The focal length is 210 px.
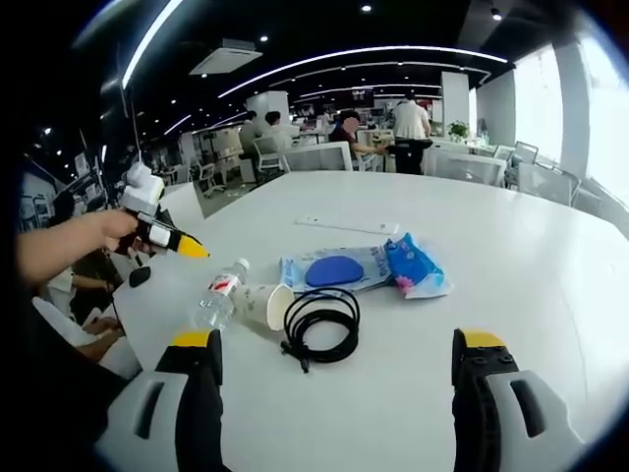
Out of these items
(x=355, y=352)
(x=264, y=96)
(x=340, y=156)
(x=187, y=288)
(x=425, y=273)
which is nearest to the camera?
(x=355, y=352)

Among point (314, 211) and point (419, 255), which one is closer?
point (419, 255)

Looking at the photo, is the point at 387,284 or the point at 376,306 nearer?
the point at 376,306

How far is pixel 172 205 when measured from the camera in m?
1.650

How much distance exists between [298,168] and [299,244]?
0.901m

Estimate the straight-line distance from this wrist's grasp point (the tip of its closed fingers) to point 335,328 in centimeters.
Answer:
20.7

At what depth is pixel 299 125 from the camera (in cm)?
373.3

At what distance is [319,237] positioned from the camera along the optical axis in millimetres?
556

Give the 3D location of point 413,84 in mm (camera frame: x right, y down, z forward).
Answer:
(2289, -4398, 4317)

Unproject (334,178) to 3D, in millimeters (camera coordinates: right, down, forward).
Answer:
(15, -318, 1039)

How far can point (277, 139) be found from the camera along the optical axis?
9.487 feet

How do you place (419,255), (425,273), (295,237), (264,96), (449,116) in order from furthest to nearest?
1. (264,96)
2. (449,116)
3. (295,237)
4. (419,255)
5. (425,273)

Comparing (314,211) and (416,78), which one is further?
(416,78)

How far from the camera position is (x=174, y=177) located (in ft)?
12.374

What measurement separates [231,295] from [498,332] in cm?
47.9

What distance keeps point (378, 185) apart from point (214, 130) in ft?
19.236

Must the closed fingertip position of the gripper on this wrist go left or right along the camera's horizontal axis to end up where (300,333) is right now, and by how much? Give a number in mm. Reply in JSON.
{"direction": "left", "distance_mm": 60}

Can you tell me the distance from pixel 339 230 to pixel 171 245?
426mm

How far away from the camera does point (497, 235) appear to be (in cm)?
46.8

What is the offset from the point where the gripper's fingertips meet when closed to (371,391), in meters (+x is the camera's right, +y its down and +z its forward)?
(0.041, 0.143, 0.090)

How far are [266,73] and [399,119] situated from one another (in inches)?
138.19

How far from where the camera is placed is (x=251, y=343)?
297mm

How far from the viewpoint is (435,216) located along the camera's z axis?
0.593 meters

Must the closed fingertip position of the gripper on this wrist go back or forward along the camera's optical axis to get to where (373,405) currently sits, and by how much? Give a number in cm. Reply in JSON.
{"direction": "forward", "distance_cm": 7.2}

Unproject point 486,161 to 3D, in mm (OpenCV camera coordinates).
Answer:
(800, -406, 801)

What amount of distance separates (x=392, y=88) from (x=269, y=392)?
651.5cm

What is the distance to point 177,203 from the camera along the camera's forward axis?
5.573 feet
